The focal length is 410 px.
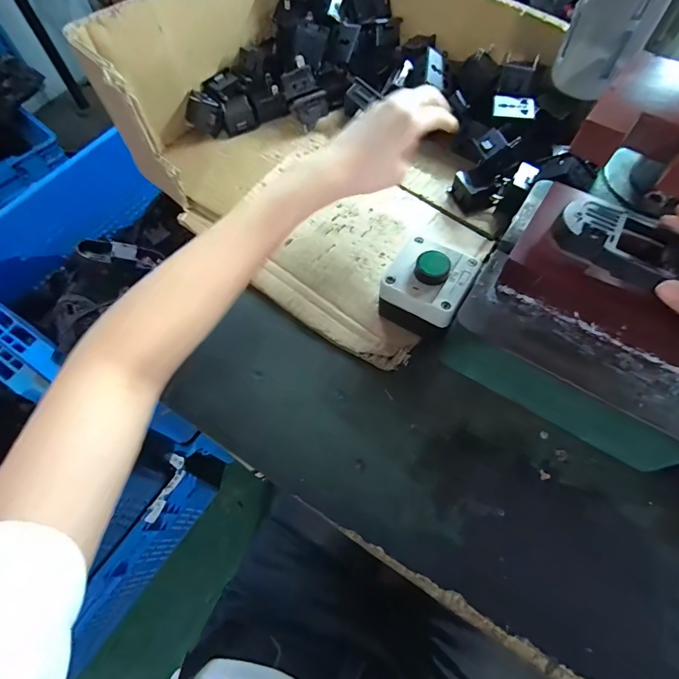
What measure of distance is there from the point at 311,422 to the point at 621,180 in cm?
36.5

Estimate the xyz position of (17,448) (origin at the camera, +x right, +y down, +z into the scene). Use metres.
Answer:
(-0.181, 0.061, 0.228)

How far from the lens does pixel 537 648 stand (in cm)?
27.3

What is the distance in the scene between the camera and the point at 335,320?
385mm

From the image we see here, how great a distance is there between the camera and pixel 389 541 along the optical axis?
0.305 meters

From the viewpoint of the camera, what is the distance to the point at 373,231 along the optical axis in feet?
1.416

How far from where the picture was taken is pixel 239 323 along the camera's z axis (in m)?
0.372

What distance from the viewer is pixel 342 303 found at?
39.3 centimetres

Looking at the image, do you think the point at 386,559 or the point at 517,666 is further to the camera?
the point at 517,666

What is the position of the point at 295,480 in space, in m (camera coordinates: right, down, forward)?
(-0.036, 0.115, 0.330)

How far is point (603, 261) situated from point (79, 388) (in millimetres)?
355

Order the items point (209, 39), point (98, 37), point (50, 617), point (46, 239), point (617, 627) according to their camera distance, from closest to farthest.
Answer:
point (50, 617)
point (617, 627)
point (98, 37)
point (209, 39)
point (46, 239)

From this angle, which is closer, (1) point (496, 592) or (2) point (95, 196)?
(1) point (496, 592)

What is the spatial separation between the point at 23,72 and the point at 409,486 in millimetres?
1324

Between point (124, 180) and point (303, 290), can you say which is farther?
point (124, 180)

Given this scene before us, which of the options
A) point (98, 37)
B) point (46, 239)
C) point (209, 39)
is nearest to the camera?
point (98, 37)

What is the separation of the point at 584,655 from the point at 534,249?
0.280 meters

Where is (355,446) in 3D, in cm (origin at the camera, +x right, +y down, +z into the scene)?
(1.3, 8.8, 33.4)

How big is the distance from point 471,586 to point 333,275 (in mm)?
285

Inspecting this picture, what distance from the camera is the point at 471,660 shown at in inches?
14.88

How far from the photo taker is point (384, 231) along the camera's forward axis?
0.432m

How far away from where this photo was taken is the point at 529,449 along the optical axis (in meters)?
0.335

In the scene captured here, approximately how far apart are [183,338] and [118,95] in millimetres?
229
